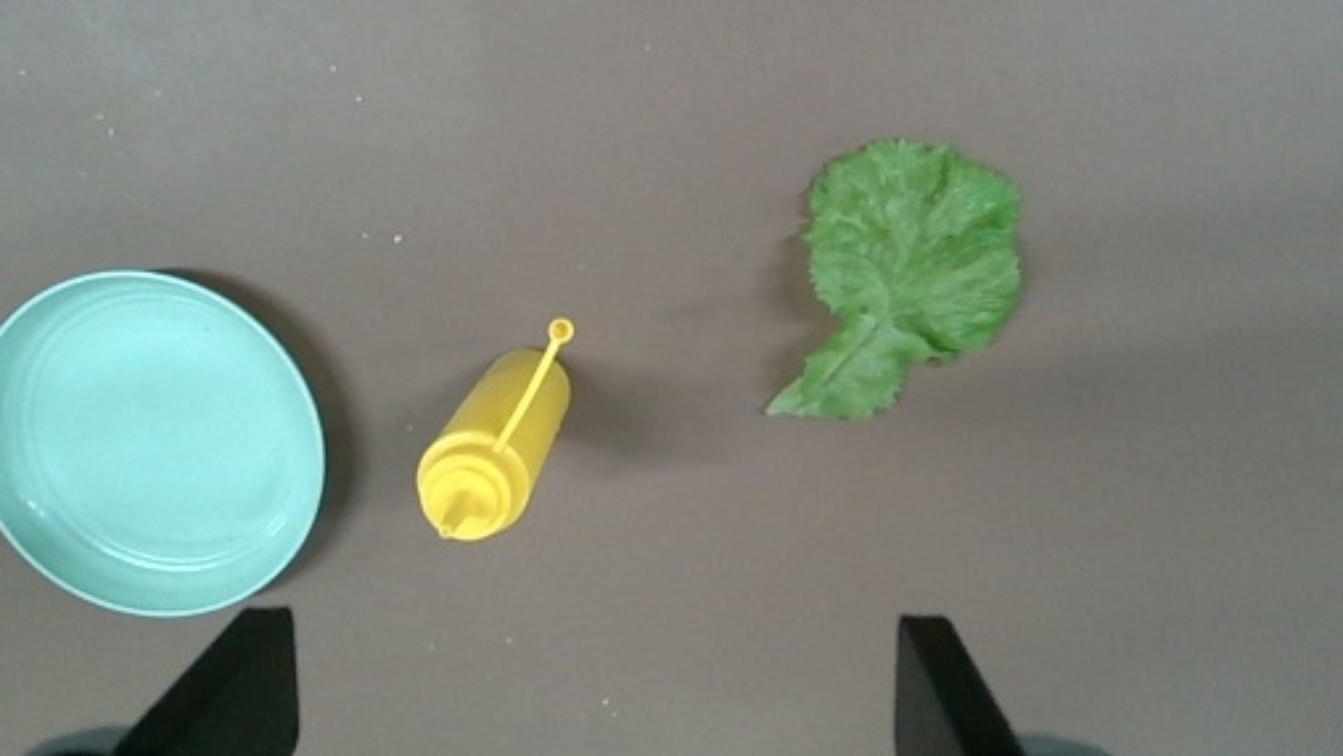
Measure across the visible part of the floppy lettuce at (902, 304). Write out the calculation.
Physical size ≈ 14.1 cm
Endpoints: (882, 408), (933, 145)
Size in pixels = √((933 - 882)² + (408 - 145)²) = 268 px
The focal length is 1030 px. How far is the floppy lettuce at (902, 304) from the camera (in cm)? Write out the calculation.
Distance = focal length × physical size / size in pixels = 1030 × 14.1 / 268 = 54.2 cm
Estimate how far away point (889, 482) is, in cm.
56.7
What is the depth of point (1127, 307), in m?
0.545
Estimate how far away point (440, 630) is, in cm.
59.4
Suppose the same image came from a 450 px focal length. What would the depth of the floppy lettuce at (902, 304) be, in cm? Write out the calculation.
Distance = focal length × physical size / size in pixels = 450 × 14.1 / 268 = 23.7 cm
